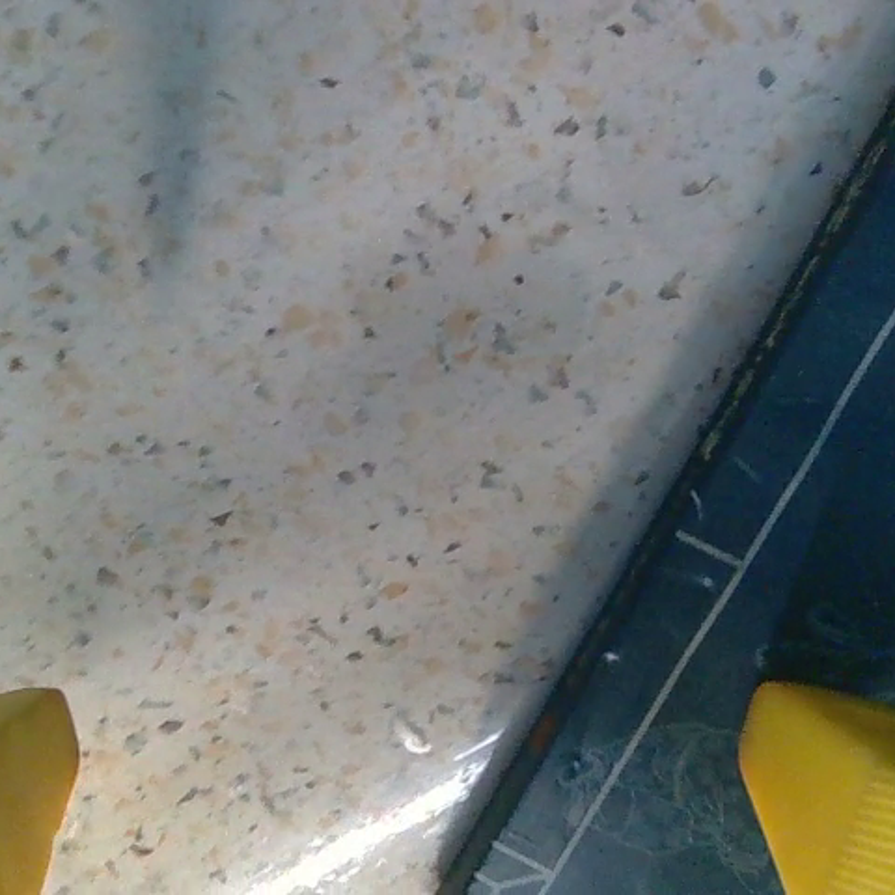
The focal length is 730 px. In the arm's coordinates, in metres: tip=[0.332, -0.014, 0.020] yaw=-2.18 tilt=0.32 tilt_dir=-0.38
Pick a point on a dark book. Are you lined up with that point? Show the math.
Dark book: pixel (843, 467)
Spot straight below the gripper: (414, 683)
Gap right in the picture: about 0.054 m
Gap up in the picture: about 0.033 m
Picture right, in the arm's axes = (cos(yaw), sin(yaw)) = (cos(-2.18), sin(-2.18)) = (-0.572, -0.820)
Picture up, in the arm's axes = (-sin(yaw), cos(yaw)) = (0.820, -0.572)
Move = gap right * picture right + gap up * picture up = 0.054 * (-0.572, -0.820) + 0.033 * (0.820, -0.572) = (-0.004, -0.063) m
Goal = tip + move = (0.332, -0.014) + (-0.004, -0.063) = (0.328, -0.077) m
Length of the move = sqrt((-0.004)^2 + (-0.063)^2) = 0.063 m
Lined up (within 0.02 m)? 0.063 >= 0.02, so no
